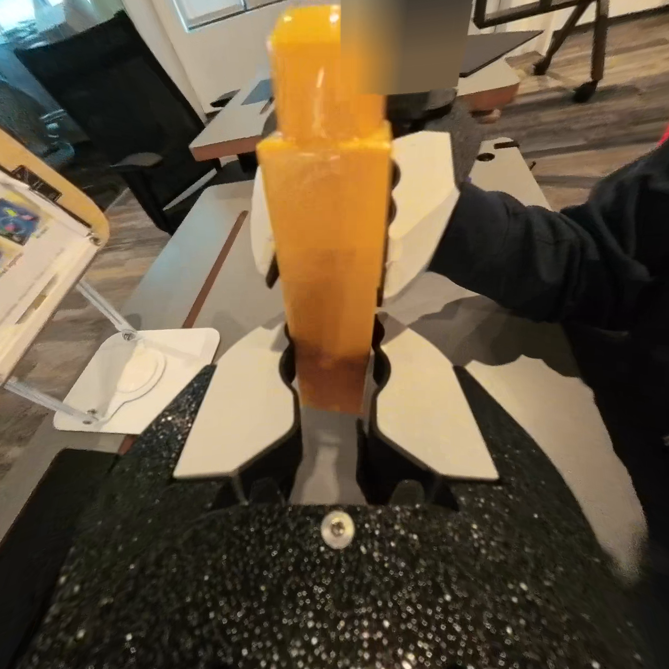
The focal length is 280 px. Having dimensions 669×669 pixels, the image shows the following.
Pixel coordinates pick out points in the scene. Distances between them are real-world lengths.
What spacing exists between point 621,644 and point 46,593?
1.516 feet

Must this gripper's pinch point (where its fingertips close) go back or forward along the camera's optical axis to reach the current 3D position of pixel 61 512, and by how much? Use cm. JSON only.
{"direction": "forward", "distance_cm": 18.3}

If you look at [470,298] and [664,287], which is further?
[470,298]

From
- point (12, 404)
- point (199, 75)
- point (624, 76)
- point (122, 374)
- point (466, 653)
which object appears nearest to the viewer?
point (466, 653)

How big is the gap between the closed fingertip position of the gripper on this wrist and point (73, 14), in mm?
4458

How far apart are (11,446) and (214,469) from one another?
1881 millimetres

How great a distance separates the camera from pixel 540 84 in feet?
7.518

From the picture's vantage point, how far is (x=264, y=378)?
0.289 ft

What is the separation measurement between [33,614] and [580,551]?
0.467 meters

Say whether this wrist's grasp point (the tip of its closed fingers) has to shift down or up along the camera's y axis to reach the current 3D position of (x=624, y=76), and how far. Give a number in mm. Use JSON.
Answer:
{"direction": "up", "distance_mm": 1889}

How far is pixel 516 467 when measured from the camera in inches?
2.52

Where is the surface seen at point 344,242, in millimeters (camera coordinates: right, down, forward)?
(3, -25, 78)

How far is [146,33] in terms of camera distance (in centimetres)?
289.1

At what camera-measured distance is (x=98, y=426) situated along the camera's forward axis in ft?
1.248

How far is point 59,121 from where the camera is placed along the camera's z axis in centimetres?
252.4

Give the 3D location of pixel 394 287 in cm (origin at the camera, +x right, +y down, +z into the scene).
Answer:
(2.0, -1.6, 9.3)

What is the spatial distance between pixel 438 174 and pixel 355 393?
0.315ft

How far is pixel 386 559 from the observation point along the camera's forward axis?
0.046 m

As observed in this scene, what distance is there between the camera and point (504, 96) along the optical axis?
1.823 ft

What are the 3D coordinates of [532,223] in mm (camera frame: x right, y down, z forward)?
(177, -98, 250)

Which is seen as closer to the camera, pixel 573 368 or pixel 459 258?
pixel 459 258

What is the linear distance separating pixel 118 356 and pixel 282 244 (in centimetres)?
50.0

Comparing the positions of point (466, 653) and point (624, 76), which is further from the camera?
point (624, 76)

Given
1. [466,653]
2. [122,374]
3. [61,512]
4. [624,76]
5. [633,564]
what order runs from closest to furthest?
1. [466,653]
2. [633,564]
3. [61,512]
4. [122,374]
5. [624,76]

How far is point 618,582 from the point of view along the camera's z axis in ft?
0.689

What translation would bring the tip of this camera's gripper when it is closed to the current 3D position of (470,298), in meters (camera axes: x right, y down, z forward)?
(0.187, -0.041, 0.242)

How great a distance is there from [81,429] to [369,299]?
0.484m
